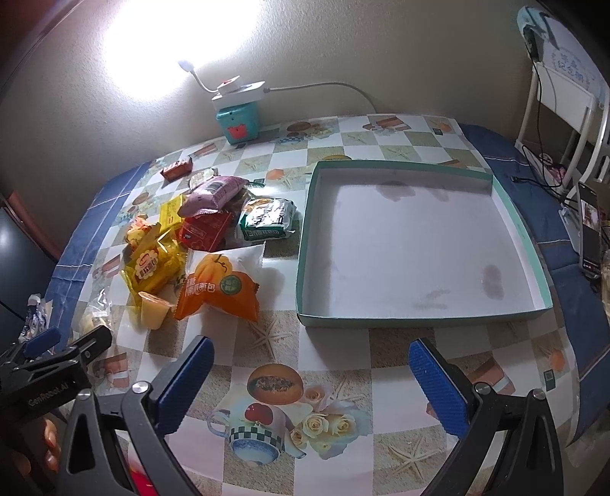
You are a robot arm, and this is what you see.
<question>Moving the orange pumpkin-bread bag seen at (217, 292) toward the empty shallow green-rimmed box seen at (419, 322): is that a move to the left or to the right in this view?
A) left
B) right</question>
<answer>B</answer>
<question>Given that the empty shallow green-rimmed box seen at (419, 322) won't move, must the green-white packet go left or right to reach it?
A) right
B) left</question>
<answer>A</answer>
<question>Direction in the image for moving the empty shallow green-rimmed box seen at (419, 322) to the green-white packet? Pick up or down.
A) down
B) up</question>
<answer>B</answer>
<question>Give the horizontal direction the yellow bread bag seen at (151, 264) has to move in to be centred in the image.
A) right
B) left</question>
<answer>A</answer>
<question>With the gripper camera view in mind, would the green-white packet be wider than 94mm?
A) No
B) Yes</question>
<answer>A</answer>
